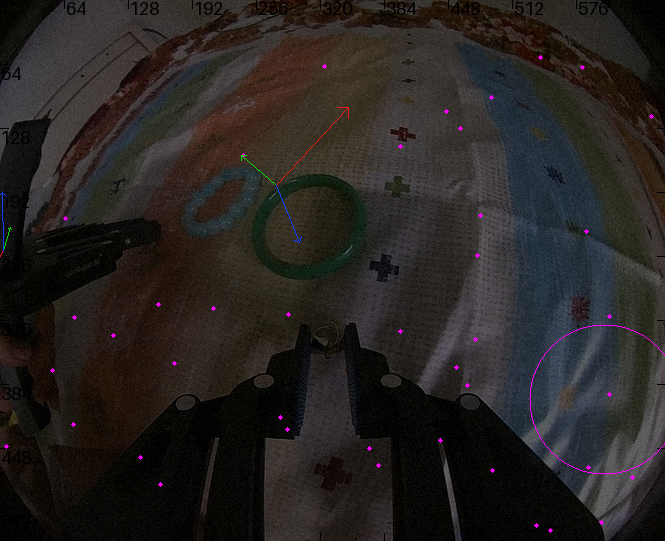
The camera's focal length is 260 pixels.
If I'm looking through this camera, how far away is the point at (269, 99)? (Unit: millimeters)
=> The point at (269, 99) has a depth from the camera of 233 millimeters.
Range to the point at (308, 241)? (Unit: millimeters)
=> From where the picture was taken, the point at (308, 241) is about 152 millimeters away.
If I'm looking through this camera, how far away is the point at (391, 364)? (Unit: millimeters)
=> The estimated depth of the point at (391, 364) from the camera is 119 millimeters.
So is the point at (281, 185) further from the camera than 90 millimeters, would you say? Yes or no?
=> yes
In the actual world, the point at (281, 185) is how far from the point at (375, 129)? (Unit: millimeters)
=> A straight line from the point at (281, 185) to the point at (375, 129) would be 89 millimeters long.
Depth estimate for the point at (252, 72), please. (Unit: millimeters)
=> The photo places the point at (252, 72) at a depth of 279 millimeters.
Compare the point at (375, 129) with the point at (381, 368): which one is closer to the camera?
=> Comparing the point at (375, 129) with the point at (381, 368), the nearer to the camera is the point at (381, 368).
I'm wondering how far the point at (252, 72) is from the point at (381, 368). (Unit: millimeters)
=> The point at (381, 368) and the point at (252, 72) sit about 406 millimeters from each other.
